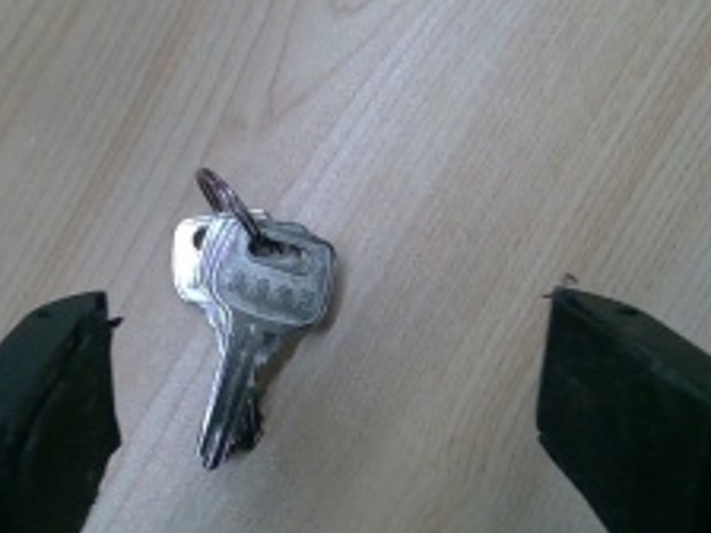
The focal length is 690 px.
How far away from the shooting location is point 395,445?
146 millimetres

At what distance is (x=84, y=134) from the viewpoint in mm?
158

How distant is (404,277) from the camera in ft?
0.495

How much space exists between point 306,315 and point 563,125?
2.67 inches

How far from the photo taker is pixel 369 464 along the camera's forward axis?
145 mm

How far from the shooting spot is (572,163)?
0.153 m

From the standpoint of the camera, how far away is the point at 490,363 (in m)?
0.148

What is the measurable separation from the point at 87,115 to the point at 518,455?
0.404 ft

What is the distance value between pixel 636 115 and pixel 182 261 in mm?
101

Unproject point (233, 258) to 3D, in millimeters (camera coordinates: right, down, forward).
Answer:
(-26, -2, 142)

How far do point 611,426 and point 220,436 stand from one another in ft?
0.253

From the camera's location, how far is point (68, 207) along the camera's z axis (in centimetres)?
15.6

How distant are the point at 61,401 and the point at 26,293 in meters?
0.087

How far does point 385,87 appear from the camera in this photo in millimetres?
157

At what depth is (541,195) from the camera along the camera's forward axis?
0.500 ft

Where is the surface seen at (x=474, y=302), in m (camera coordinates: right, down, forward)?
(0.024, 0.008, 0.150)

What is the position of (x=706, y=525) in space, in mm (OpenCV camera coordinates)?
(36, 27, 75)

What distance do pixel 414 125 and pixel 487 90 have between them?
17 millimetres
